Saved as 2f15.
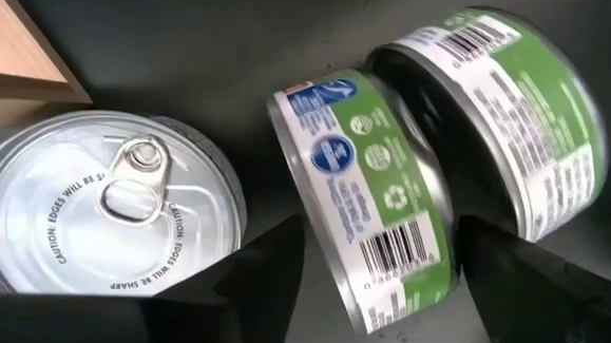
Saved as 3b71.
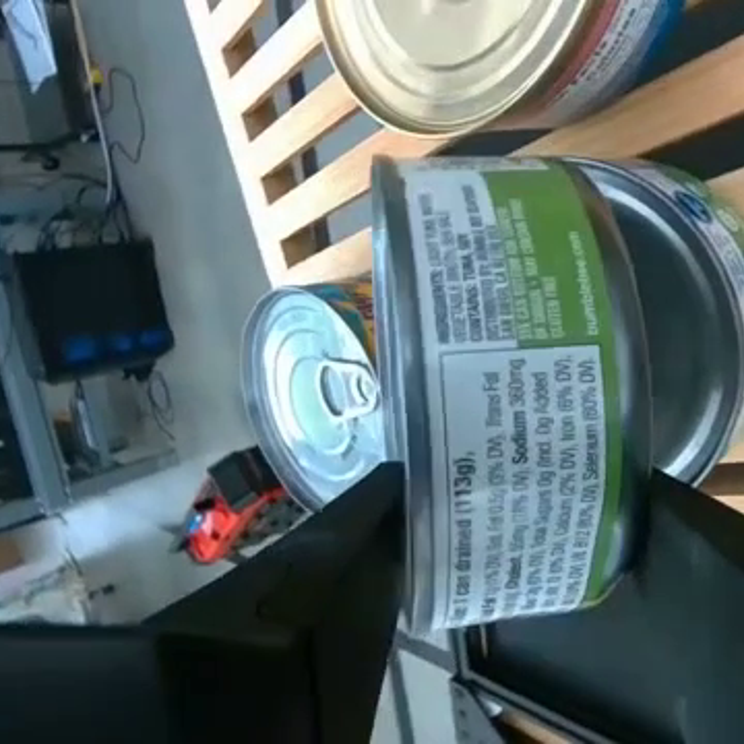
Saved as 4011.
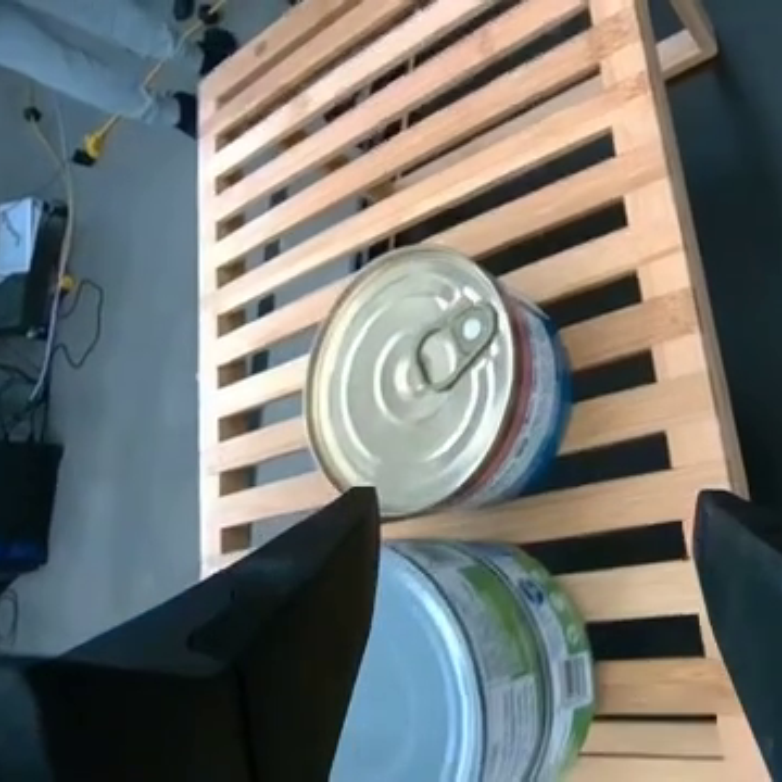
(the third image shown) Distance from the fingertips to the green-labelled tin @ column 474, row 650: 0.072 m.
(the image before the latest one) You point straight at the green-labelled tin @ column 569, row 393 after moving 0.005 m to the right and 0.022 m up.
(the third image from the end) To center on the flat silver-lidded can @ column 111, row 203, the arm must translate left.
